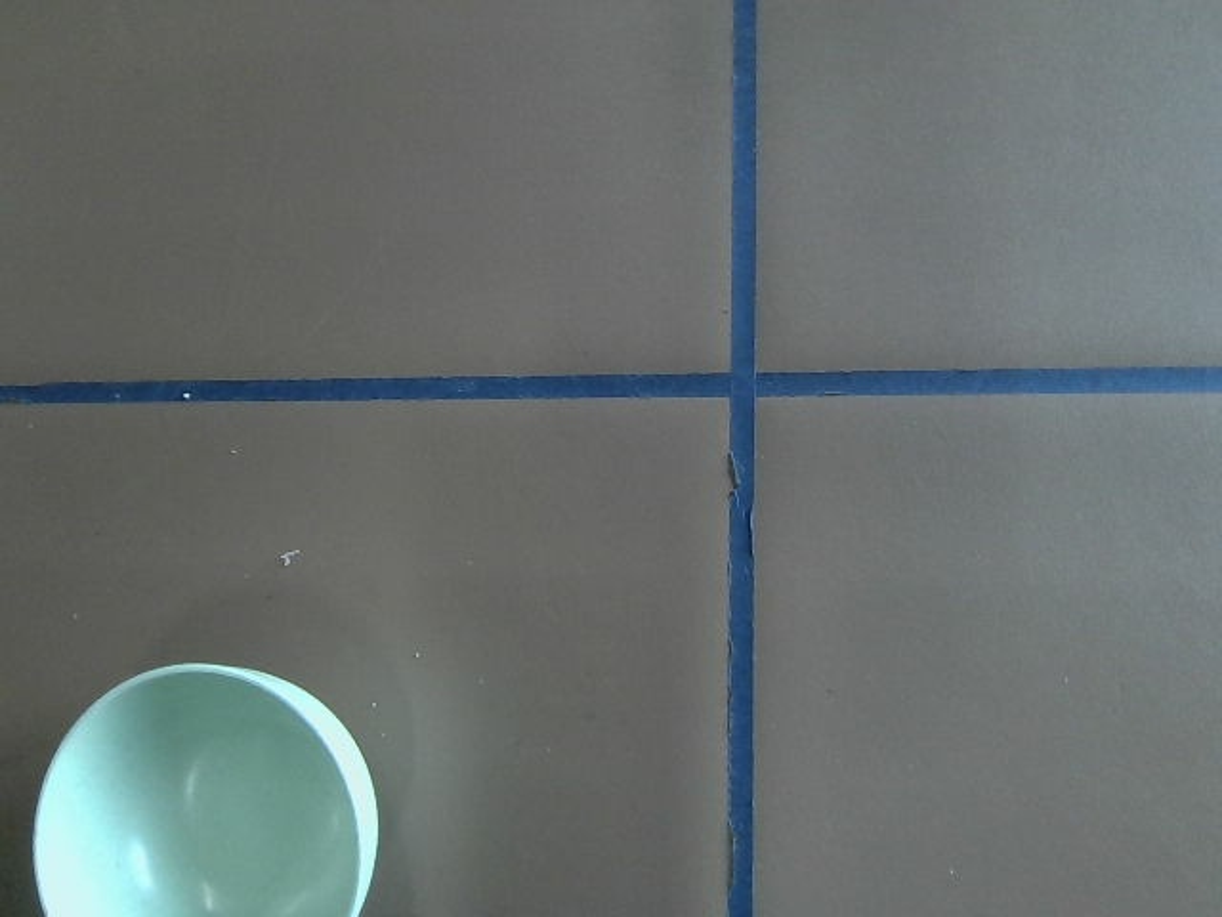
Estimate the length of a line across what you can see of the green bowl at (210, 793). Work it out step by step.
Real span ≈ 12.5 cm
Edges: (42, 789), (373, 789)
Span in the image = 373 - 42 = 331 px
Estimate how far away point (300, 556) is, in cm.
39.3
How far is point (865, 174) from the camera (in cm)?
36.8
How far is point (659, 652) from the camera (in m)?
0.37
